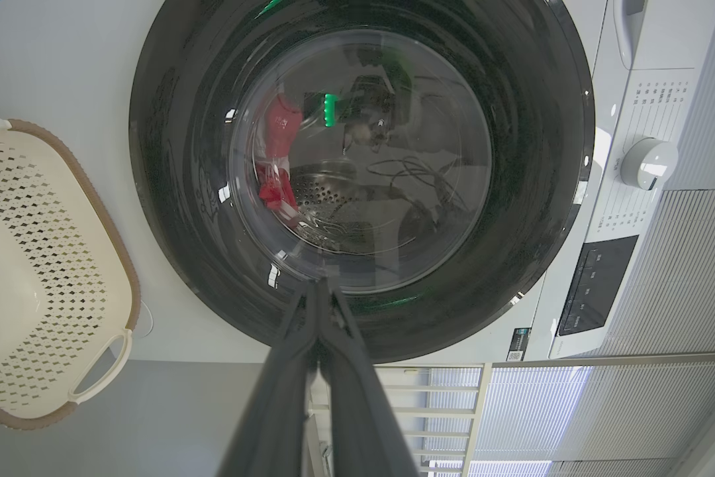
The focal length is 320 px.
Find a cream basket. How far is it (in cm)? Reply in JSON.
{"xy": [23, 289], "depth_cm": 39.8}
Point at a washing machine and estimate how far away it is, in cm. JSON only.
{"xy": [411, 148], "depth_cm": 36.3}
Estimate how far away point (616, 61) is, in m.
0.272
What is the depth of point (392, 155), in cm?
37.7
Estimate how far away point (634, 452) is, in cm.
183.4
